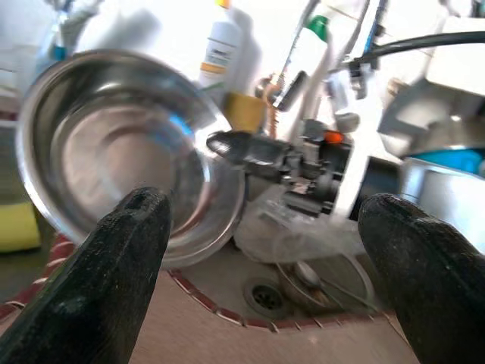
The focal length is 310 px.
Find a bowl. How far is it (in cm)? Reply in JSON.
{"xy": [114, 124], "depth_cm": 21.0}
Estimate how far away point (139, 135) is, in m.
0.226
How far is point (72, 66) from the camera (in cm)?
17.2
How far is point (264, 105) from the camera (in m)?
0.550
